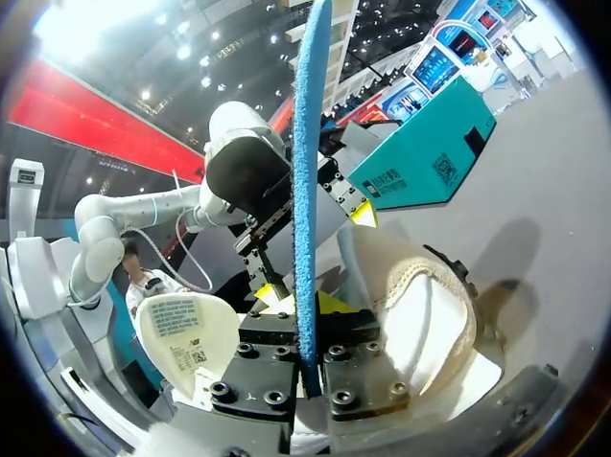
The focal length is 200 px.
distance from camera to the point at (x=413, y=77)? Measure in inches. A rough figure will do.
Close to 206 inches.
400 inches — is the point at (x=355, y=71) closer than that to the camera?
Yes
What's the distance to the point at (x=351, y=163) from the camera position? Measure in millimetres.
Approximately 2506 millimetres.
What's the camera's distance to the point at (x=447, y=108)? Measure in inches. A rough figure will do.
10 inches, roughly.
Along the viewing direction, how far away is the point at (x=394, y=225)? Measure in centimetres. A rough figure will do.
About 40 centimetres from the camera.
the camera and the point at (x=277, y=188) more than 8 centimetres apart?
Yes
